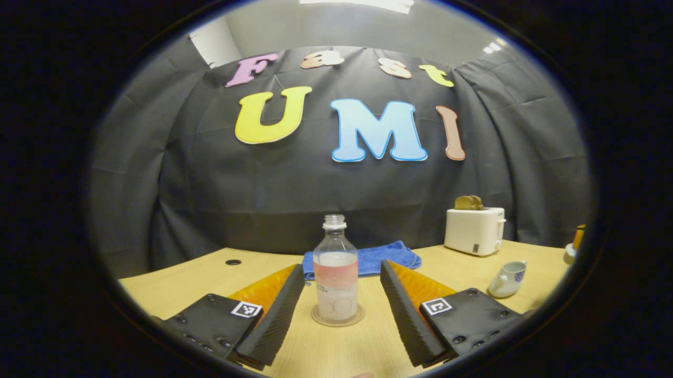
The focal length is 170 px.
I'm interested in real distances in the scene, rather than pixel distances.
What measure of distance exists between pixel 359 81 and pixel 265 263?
0.962 metres

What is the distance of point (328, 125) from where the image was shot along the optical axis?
1.997ft

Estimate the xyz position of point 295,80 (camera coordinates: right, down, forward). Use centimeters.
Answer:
(-20.8, -62.1, 63.8)

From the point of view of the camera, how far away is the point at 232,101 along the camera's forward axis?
0.615 metres

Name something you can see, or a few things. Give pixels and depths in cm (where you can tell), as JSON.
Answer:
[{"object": "white teapot", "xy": [507, 278]}, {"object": "round coaster", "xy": [337, 323]}, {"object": "white toaster", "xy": [474, 230], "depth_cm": 40.4}, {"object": "clear water bottle", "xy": [336, 273]}, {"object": "folded blue towel", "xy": [368, 259], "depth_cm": 48.3}]

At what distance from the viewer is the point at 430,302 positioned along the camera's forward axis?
6.5 cm

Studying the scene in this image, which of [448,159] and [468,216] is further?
[448,159]

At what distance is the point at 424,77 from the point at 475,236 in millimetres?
968

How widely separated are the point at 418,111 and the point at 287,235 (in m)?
0.822

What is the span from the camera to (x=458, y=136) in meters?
0.631

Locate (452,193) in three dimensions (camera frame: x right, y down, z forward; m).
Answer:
(0.501, 0.010, 0.608)

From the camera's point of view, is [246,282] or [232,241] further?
[232,241]

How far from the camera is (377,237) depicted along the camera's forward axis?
23.21 inches

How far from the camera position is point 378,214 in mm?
588

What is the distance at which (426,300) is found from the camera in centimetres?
7.1

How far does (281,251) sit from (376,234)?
1.212ft

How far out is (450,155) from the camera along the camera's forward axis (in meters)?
0.618
